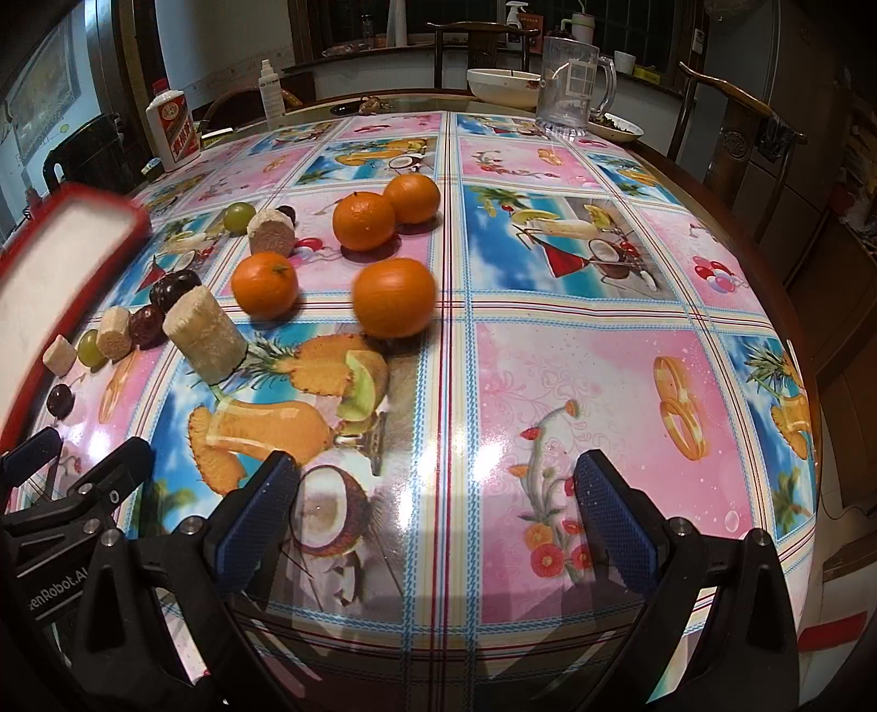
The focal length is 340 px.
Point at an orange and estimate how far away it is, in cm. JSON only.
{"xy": [394, 292], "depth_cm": 12.4}
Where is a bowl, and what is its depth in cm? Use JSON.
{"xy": [507, 87], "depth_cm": 47.6}
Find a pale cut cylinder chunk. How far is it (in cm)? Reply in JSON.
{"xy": [196, 325], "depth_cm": 11.5}
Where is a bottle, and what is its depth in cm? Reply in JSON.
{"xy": [272, 109], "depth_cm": 51.9}
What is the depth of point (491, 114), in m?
0.418
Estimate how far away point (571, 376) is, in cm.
13.5
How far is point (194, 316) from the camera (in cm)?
11.4
